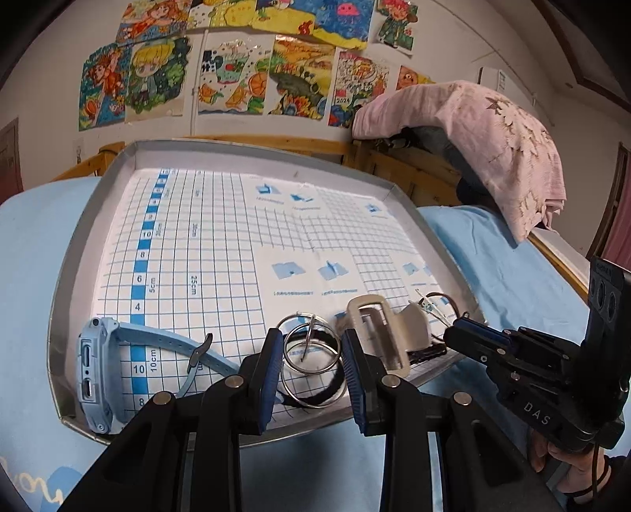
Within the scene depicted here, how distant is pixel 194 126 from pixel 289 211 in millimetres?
829

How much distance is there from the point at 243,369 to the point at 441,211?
43.1 cm

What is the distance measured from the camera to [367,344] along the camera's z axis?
0.147 metres

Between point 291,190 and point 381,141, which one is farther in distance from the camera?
point 381,141

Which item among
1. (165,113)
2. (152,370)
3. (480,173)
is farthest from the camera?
(165,113)

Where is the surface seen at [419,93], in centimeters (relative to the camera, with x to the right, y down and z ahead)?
(31.6, -53.5, 51.6)

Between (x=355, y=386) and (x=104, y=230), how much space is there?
0.195m

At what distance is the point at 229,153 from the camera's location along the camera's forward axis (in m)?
0.228

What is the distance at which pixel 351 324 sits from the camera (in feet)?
0.496

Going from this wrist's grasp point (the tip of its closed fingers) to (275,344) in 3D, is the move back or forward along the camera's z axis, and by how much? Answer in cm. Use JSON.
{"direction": "back", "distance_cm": 2.4}

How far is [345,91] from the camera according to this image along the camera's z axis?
0.812 m

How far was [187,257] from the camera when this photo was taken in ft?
0.510

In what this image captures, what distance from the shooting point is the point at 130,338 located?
0.313 feet

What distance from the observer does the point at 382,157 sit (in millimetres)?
847

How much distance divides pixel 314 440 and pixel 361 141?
3.394 feet

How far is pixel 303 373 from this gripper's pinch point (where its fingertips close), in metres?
0.028

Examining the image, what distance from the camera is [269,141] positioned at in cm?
83.7

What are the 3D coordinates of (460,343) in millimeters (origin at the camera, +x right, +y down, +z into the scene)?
(107, 50, 147)

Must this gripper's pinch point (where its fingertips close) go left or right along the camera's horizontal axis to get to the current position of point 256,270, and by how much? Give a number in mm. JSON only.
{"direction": "left", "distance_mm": 40}

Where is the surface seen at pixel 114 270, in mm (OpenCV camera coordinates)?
(-134, -3, 125)

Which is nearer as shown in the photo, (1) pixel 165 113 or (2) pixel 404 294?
(2) pixel 404 294

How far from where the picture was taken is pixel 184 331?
5.00 inches

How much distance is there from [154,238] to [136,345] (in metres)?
0.081

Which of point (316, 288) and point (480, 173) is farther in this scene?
point (480, 173)

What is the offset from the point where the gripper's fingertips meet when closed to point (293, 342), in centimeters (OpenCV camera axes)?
(-1.1, 0.9, 2.2)

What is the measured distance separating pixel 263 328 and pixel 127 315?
0.292ft

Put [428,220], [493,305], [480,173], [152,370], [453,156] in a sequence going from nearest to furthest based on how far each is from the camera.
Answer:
[152,370] → [493,305] → [428,220] → [480,173] → [453,156]
